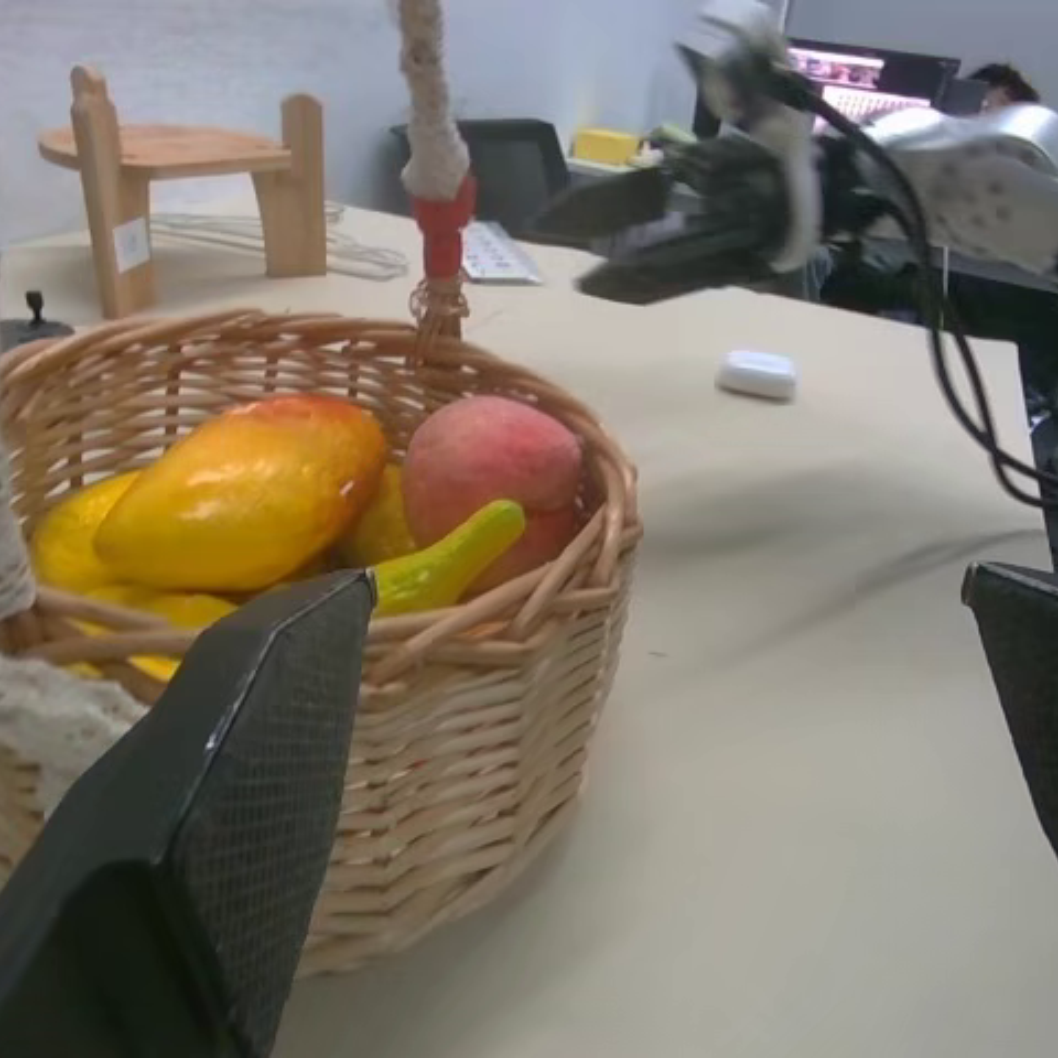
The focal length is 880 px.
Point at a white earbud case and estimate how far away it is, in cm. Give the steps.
Pixel: (761, 371)
Edges: (718, 370), (797, 381)
Span in the image = sqrt((797 - 718)^2 + (381 - 370)^2) = 80 px
Actual span: about 5.3 cm
Distance = focal length * actual span / span in the image = 880 * 5.3 / 80 = 58.3 cm
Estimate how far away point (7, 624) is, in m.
0.16
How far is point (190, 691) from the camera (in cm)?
6.9
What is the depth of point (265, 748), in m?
0.07
